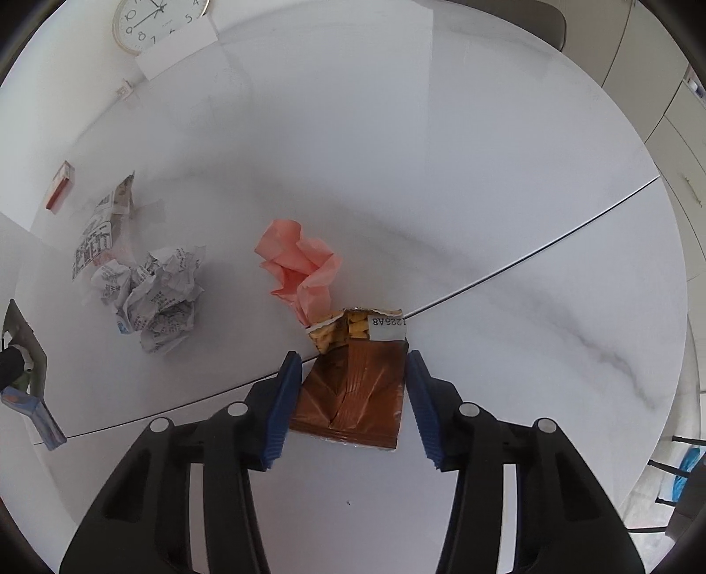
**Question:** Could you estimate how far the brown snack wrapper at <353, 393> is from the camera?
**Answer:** About 0.110m from the camera.

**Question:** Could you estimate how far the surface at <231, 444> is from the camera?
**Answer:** About 0.061m from the camera.

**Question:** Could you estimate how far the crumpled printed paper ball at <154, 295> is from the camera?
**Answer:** About 0.116m from the camera.

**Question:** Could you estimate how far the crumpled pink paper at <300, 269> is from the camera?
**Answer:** About 0.125m from the camera.

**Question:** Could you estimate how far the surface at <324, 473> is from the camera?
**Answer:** About 0.114m from the camera.

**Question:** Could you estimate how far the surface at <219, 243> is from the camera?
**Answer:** About 0.160m from the camera.

